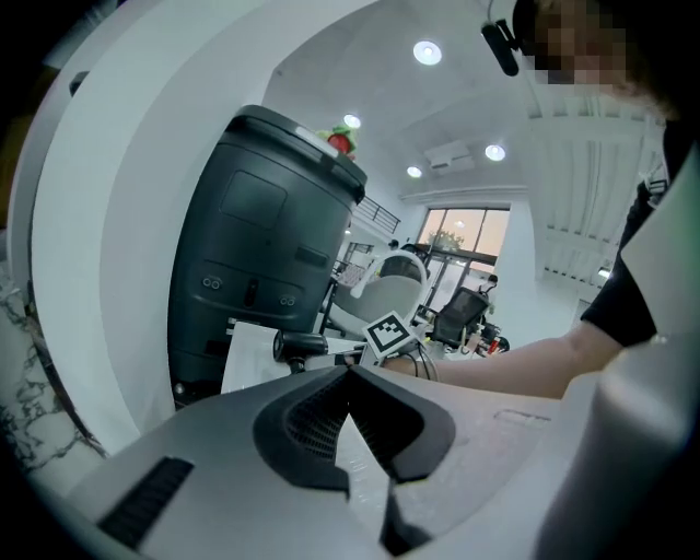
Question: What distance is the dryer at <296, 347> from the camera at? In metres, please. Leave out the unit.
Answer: 0.342

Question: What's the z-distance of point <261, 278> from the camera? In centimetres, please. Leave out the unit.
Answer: 46.0

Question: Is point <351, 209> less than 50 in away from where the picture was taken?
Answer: yes

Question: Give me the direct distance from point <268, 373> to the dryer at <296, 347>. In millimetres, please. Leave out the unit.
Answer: 82

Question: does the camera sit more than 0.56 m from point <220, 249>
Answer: no

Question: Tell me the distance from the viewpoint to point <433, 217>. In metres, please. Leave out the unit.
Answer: 5.859

